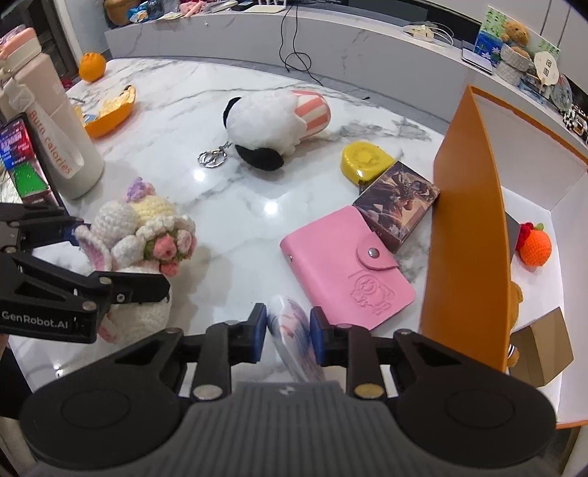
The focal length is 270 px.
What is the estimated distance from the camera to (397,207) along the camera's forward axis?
0.241m

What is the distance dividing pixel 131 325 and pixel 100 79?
73.5 cm

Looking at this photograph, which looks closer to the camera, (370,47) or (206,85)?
(206,85)

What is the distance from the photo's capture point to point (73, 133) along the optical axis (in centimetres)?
23.1

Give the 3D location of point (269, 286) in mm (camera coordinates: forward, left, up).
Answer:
(232, 18, -34)

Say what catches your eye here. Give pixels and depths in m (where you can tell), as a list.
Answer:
- yellow tape measure (364, 161): 0.274 m
- white tube (294, 341): 0.122 m
- dark card box (399, 204): 0.242 m
- orange crocheted fruit (535, 248)
- panda plush (272, 123): 0.253 m
- orange box (467, 235): 0.167 m

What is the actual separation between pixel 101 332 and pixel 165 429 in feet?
0.418

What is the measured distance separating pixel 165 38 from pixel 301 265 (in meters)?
1.975

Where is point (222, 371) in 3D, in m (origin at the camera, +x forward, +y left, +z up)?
(0.065, 0.018, -0.033)

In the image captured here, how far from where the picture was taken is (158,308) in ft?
0.526

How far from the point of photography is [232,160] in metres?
0.307

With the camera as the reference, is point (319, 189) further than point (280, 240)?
Yes

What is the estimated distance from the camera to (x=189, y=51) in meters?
1.346

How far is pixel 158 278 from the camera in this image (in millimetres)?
155

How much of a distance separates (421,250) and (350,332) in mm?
190

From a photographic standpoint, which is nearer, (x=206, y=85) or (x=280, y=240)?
(x=280, y=240)

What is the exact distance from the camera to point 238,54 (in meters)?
1.248

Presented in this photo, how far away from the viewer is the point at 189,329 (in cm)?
21.4
